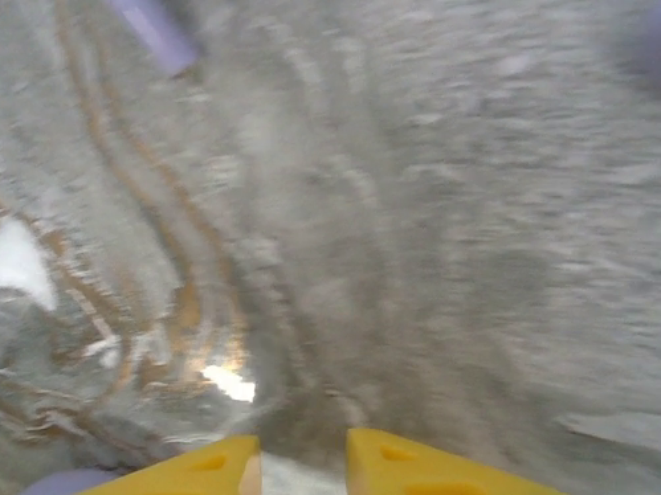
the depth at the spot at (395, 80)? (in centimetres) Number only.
8.0
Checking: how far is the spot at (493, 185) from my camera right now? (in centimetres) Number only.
8.0
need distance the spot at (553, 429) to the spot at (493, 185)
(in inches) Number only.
1.6
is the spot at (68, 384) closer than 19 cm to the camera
yes
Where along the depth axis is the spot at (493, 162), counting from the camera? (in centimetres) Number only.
7.9
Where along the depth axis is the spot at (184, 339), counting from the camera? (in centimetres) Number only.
9.8
